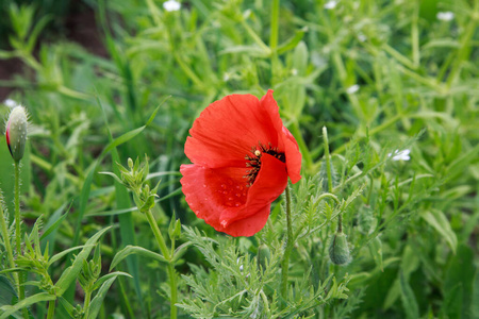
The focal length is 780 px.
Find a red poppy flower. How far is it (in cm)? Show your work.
Pixel: (238, 163)
Edge pixels: (224, 232), (253, 96)
Apparent size = sqrt((253 - 224)^2 + (232 - 96)^2) = 139 px
Physical size: about 6.1 cm
Distance = focal length * physical size / apparent size = 780 * 6.1 / 139 = 34.2 cm
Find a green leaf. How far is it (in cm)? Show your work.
Pixel: (77, 264)
Edge pixels: (56, 294), (109, 227)
Apparent size = sqrt((109 - 56)^2 + (294 - 227)^2) = 85 px
Physical size: about 3.5 cm
Distance = focal length * physical size / apparent size = 780 * 3.5 / 85 = 32.1 cm
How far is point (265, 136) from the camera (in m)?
0.341
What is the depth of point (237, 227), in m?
0.320
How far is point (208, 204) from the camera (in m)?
0.336
